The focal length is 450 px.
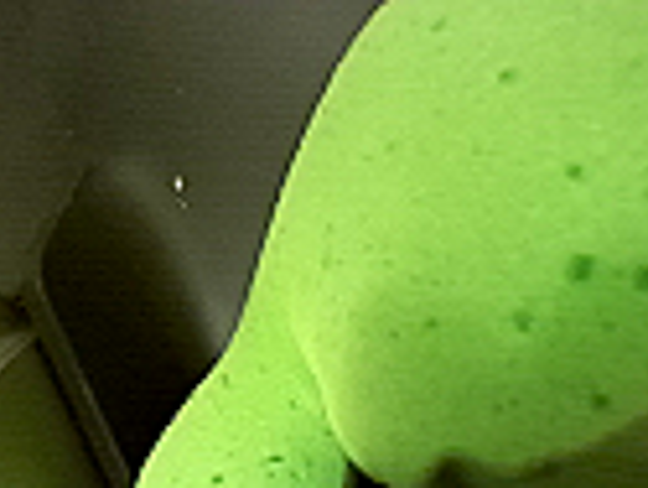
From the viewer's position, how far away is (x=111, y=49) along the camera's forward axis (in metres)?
0.198

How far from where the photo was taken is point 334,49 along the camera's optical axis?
0.560 ft

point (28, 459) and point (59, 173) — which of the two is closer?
point (28, 459)

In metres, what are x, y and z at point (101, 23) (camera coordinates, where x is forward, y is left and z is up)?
(0.198, 0.099, 0.098)

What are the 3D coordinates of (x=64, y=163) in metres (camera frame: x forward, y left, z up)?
(0.239, 0.140, 0.043)

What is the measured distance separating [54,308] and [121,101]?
0.317 ft

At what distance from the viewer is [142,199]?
0.627 ft

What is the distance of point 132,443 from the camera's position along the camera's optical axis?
16.0 cm

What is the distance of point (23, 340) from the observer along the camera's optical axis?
0.509 ft

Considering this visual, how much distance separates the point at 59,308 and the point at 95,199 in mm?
49

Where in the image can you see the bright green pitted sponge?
[510,246]

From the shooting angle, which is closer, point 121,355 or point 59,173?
point 121,355

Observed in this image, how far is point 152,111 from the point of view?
0.195 meters

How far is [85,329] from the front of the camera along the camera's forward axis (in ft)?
0.533

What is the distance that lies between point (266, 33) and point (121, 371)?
5.54 inches

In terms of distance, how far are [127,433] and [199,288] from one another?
0.059 metres

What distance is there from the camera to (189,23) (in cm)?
18.7
